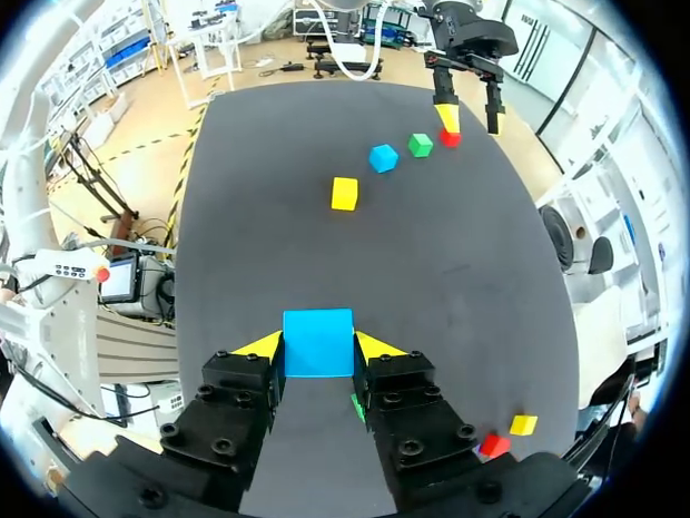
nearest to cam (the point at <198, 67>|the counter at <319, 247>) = the counter at <319, 247>
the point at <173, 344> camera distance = 53 centimeters
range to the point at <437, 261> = 30 centimeters
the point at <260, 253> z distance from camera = 27 centimeters
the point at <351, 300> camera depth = 27 centimeters
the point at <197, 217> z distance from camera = 28 centimeters
